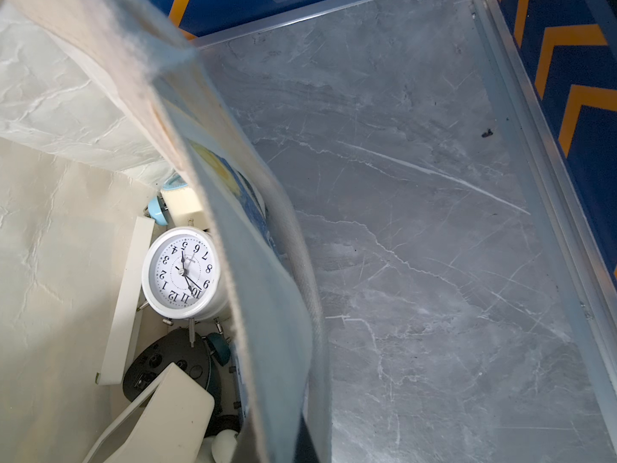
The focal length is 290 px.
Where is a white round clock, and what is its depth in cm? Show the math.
Position in the image: (185, 292)
Edges: (171, 229), (190, 317)
Apparent span = sqrt((190 - 171)**2 + (317 - 229)**2) = 90 px
Real span ~ 8.3 cm
Distance = focal length * real span / apparent span = 290 * 8.3 / 90 = 26.7 cm
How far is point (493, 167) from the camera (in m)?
0.342
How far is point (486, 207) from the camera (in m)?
0.334
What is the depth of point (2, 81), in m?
0.139
